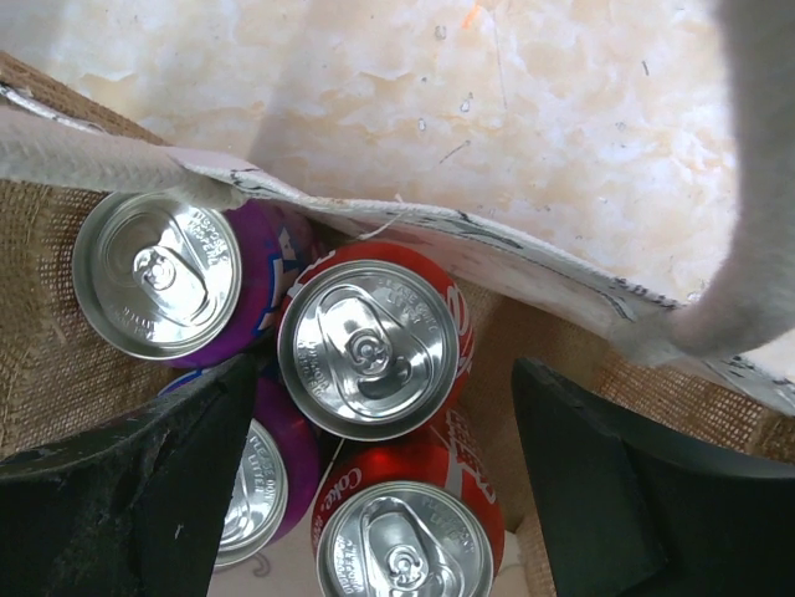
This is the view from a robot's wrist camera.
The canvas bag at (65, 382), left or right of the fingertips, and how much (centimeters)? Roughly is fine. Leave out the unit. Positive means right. -10
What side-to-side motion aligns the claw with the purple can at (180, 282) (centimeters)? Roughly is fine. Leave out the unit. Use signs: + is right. -6
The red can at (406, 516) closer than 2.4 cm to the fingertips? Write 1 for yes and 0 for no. 0
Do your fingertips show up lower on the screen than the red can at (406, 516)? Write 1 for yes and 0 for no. 0
